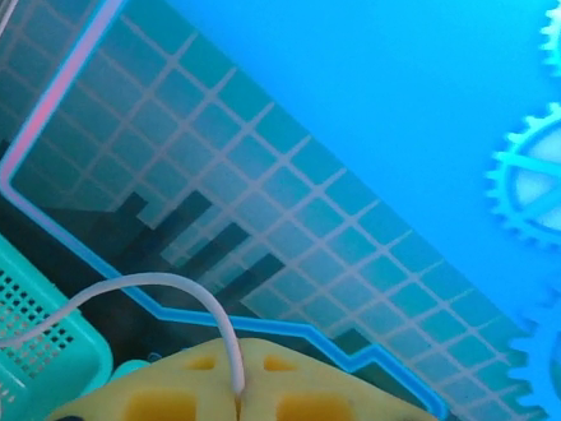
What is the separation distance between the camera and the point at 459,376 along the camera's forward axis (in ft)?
1.58

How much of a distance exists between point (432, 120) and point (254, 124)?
0.421 feet

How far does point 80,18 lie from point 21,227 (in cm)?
23.5

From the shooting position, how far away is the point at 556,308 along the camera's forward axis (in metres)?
0.42

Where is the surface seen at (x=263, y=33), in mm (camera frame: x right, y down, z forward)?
(-12, -123, 339)

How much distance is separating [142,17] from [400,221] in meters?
0.25

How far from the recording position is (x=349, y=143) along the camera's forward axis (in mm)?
374

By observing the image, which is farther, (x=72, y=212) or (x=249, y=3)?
(x=72, y=212)

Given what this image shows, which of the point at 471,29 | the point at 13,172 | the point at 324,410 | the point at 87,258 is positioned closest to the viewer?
the point at 324,410

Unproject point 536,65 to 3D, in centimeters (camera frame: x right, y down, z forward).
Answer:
(16.2, -9.2, 32.5)

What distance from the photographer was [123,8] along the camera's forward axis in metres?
0.34

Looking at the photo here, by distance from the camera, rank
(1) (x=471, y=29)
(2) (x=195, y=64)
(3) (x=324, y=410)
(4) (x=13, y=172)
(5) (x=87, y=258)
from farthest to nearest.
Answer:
(5) (x=87, y=258) → (4) (x=13, y=172) → (2) (x=195, y=64) → (1) (x=471, y=29) → (3) (x=324, y=410)

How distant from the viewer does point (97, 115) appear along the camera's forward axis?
395 mm

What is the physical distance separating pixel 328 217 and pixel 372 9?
165 mm

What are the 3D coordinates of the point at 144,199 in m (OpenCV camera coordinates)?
(-0.121, -0.010, 0.434)

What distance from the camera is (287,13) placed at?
32.9 cm

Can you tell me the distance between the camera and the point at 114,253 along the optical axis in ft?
1.56

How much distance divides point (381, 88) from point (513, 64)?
82 mm

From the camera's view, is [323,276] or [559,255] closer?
[559,255]

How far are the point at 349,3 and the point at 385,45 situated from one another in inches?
1.45

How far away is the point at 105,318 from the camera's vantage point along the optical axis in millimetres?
529

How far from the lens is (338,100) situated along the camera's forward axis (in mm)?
357

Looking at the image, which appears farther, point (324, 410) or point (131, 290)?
point (131, 290)
